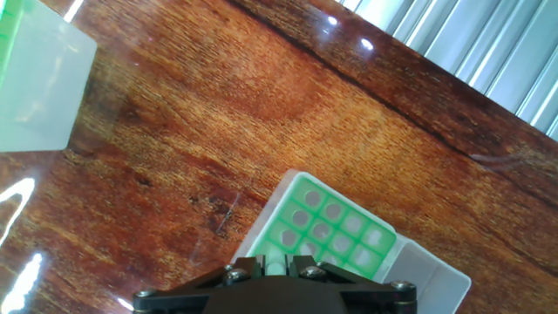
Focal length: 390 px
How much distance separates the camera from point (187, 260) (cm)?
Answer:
42 cm
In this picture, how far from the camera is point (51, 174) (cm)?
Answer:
42 cm
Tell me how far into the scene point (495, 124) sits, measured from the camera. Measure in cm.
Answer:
43 cm
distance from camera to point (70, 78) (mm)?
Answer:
387 mm
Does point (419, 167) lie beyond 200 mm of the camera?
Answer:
yes
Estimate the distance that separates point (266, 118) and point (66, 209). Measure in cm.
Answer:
23 cm
